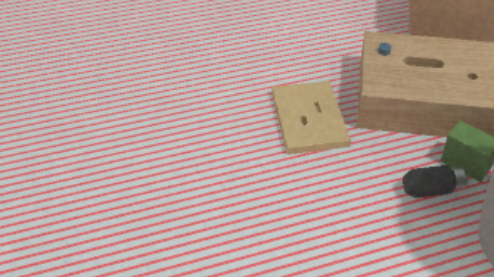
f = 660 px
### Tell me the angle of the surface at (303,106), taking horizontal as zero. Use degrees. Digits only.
0

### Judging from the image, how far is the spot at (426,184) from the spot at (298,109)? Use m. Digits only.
0.141

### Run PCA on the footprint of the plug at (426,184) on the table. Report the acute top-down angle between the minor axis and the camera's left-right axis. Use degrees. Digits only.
83

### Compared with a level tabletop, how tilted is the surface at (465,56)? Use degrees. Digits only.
0

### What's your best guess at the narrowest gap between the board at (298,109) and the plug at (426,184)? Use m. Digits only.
0.060

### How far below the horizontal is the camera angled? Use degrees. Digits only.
47

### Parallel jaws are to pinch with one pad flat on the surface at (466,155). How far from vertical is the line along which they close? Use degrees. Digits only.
89

